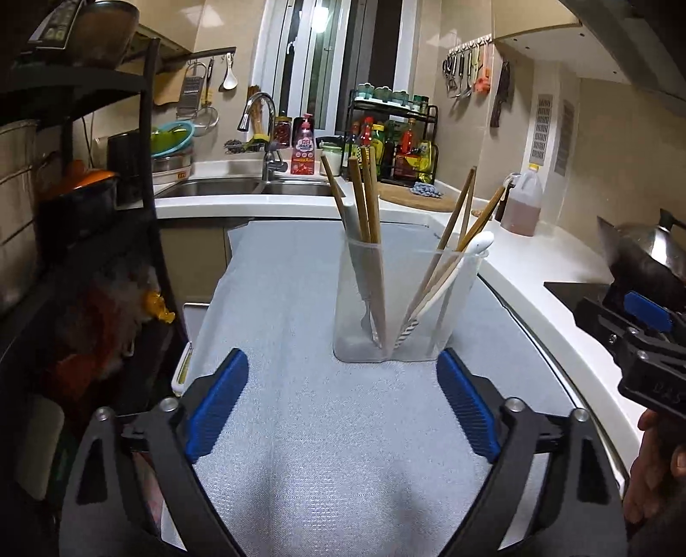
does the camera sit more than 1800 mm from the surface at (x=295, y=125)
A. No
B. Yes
A. No
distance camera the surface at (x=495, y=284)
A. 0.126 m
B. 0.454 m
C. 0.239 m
B. 0.454 m
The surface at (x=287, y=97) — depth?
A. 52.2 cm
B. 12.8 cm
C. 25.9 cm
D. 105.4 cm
D. 105.4 cm
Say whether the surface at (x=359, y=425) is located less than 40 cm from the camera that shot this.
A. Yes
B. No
A. Yes
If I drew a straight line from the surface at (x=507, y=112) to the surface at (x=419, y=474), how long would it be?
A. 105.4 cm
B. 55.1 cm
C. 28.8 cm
A. 105.4 cm
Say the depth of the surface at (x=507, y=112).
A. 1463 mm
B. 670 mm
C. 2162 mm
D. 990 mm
B. 670 mm
